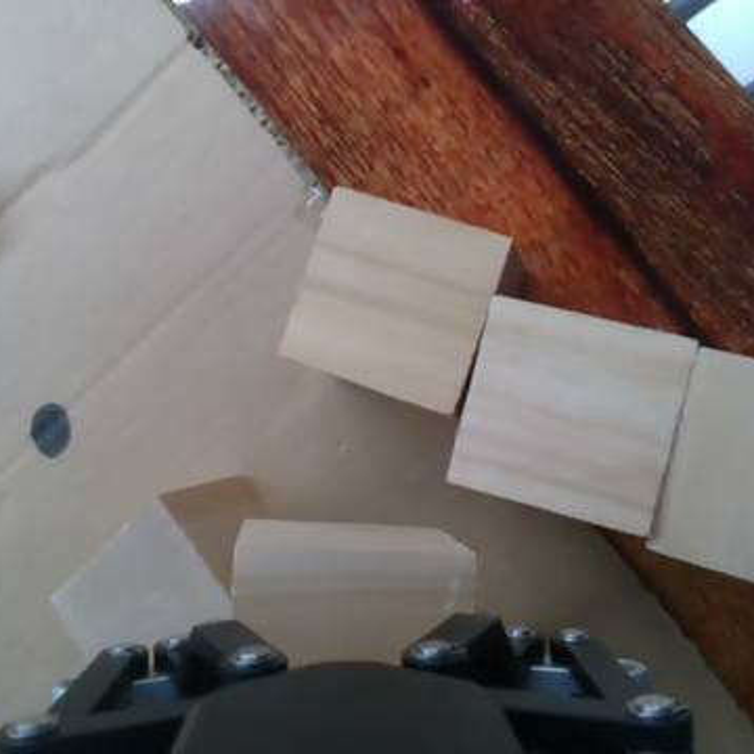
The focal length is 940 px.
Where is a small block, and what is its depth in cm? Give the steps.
Position in the image: (566, 436)
Edge pixels: (469, 388), (672, 438)
Size in the image = √((672 − 469)² + (438 − 388)²) = 209 px
Real size ≈ 6.0 cm
Depth = focal length × real size ÷ size in the image = 940 × 6.0 ÷ 209 = 27.0 cm
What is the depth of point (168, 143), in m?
0.387
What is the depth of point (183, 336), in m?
0.384
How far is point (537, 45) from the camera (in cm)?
34.0
